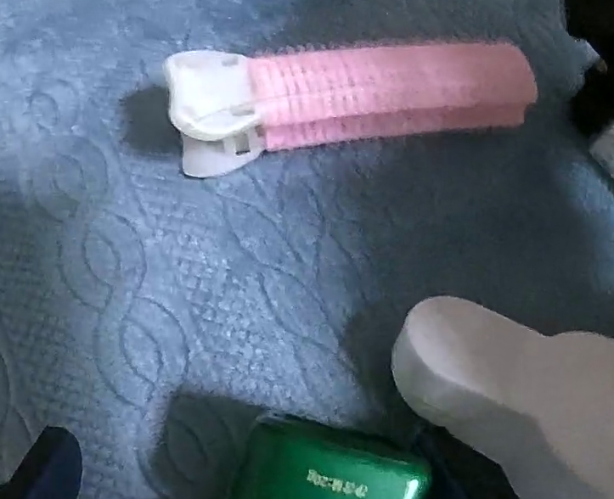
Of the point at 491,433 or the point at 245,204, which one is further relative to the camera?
the point at 245,204

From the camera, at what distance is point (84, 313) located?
0.124 meters

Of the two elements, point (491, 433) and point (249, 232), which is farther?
point (249, 232)

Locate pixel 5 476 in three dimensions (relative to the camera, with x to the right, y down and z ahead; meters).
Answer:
(-0.075, 0.057, 0.107)

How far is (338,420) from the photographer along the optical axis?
0.397 feet

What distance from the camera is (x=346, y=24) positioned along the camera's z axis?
164 millimetres

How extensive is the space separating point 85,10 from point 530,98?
5.85 inches

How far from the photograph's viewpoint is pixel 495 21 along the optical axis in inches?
6.77

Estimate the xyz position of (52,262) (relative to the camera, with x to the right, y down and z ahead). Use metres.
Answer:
(-0.068, 0.003, 0.128)

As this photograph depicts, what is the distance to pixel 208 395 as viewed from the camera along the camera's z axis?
120 millimetres

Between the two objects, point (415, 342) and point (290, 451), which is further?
point (415, 342)

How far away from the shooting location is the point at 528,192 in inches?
5.82

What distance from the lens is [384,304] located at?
0.132 metres

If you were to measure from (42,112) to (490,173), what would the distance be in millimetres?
138

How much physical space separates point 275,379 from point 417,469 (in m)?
0.046

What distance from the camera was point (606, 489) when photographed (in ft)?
0.286

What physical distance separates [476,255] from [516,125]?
1.77 inches
